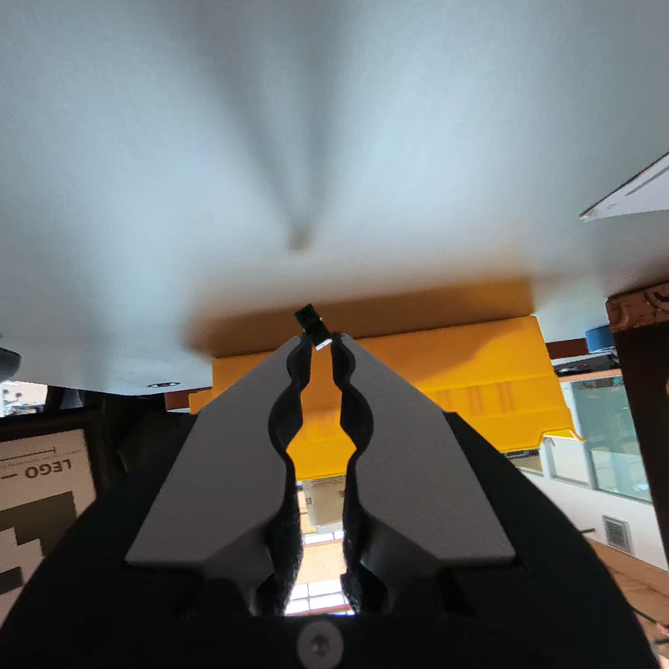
The picture puts pixel 655,462 at a depth of 27.2 centimeters.
Pixel 147,627 appears at a camera distance of 5.1 centimeters.
Looking through the camera, pixel 530,318 is about 32.2 centimeters away.
Pixel 664,644 lies at roughly 323.4 centimeters from the camera.
The camera sees pixel 445,516 at a depth of 6.8 centimeters.
